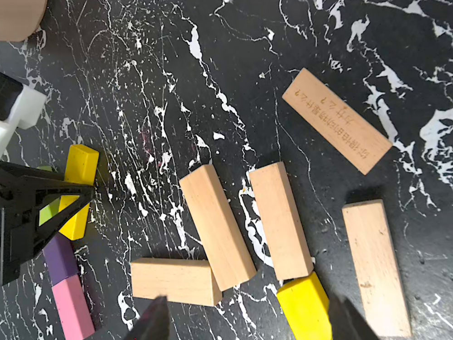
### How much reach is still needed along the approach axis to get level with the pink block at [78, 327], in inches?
5.3 inches from the fingertips.

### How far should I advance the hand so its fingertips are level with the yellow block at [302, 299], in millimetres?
Estimated 79 millimetres.

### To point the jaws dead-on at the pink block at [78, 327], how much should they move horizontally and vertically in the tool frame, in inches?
Move 7.1 inches left and 8.6 inches down.

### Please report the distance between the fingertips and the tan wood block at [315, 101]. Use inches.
5.5 inches away.

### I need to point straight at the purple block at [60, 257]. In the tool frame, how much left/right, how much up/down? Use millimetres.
Shift 209 millimetres left and 167 millimetres down.

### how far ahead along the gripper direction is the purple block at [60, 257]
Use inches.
I'd say 6.9 inches.

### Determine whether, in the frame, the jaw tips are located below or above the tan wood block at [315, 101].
In the frame, the jaw tips are below the tan wood block at [315, 101].

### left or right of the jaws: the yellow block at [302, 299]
Right!

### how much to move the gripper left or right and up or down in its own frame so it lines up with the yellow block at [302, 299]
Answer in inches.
Shift 1.3 inches right and 3.9 inches down.

